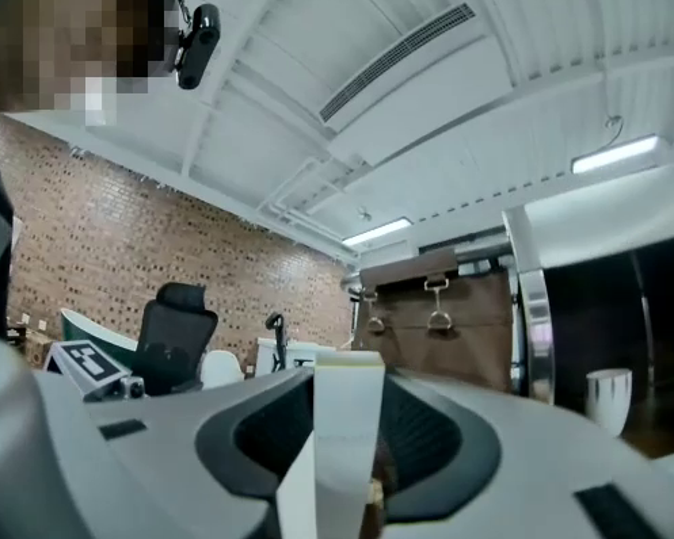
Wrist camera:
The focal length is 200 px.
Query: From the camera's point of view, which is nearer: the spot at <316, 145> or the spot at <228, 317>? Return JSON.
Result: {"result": "spot at <316, 145>"}
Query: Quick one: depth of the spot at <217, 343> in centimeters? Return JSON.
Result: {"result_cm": 238}
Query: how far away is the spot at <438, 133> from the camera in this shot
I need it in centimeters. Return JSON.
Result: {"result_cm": 156}
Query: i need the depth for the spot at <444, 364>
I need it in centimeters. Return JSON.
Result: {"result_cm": 23}
